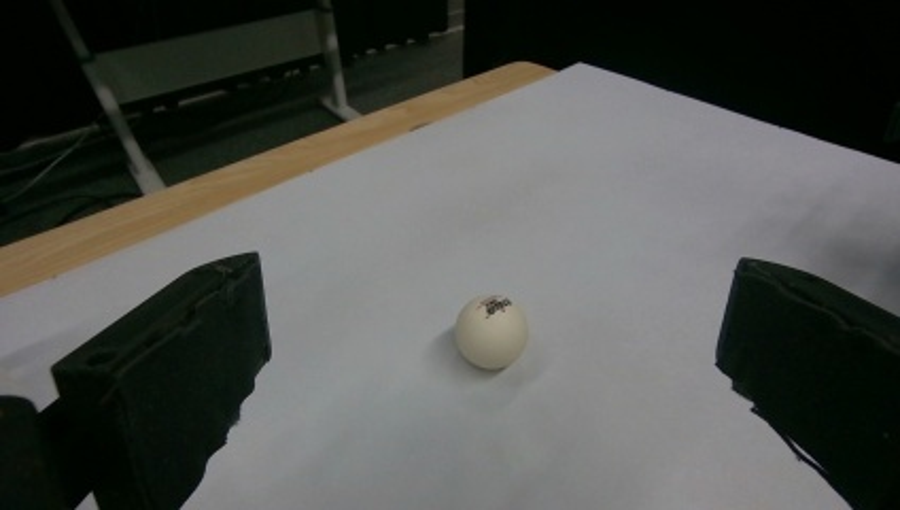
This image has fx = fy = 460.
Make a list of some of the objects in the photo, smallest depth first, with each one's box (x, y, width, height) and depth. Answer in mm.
- white ping pong ball: [454, 295, 75, 75], 236 mm
- white metal frame stand: [49, 0, 312, 196], 1446 mm

